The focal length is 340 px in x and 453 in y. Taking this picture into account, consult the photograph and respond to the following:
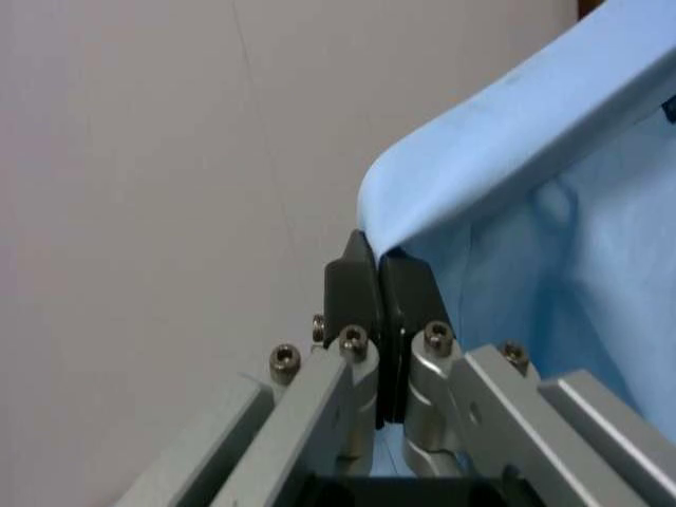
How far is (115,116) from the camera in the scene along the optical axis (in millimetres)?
557

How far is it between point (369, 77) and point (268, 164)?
0.238 meters

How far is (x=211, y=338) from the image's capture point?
25.21 inches

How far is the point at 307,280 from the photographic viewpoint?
0.685 meters

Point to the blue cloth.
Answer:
[507,136]

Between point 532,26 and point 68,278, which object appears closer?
point 68,278

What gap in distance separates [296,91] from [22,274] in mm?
504

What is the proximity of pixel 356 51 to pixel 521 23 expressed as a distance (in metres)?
0.404

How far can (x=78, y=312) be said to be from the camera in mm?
570

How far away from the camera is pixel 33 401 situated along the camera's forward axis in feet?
1.853

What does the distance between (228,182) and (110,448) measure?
1.381 feet

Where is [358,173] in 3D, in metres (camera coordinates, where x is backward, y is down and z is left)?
(-0.691, -0.125, -0.048)

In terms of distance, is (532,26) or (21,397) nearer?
(21,397)

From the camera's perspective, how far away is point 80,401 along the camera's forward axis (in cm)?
58.7

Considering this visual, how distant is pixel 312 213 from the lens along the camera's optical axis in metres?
0.671

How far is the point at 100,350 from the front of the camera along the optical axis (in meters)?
0.586

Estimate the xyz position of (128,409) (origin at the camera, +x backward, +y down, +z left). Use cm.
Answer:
(-61.4, 20.7, 37.3)
